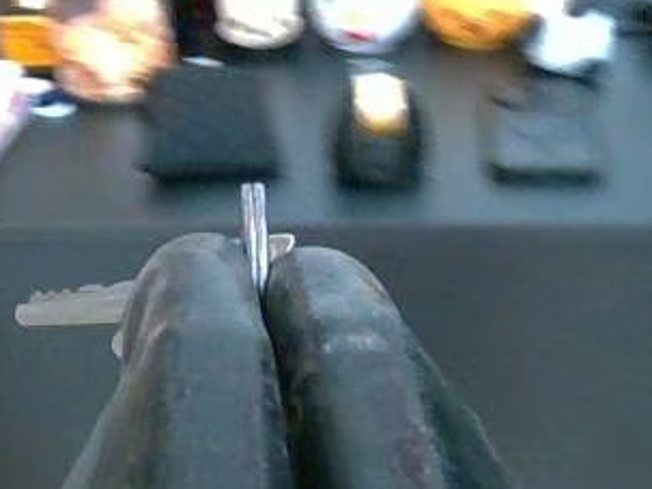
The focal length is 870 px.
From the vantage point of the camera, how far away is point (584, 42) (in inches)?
29.87

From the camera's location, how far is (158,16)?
789mm

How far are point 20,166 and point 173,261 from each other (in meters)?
0.644

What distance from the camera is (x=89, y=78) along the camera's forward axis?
766 mm

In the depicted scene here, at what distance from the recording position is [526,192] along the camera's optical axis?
2.011 ft

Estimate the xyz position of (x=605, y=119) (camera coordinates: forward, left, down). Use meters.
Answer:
(0.704, -0.213, -0.095)

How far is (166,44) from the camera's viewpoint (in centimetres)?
79.4

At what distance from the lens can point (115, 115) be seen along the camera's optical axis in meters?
0.757

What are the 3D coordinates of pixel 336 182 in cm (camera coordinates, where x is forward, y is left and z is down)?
(64.1, -0.5, -4.5)

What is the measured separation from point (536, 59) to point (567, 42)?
1.10 inches

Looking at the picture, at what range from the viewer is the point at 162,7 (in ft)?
2.603

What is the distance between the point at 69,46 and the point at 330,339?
0.756m

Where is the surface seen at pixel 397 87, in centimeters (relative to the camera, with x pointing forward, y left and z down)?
(60.9, -4.6, -10.6)

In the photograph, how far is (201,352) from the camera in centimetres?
6.6

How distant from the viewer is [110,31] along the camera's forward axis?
0.764 metres
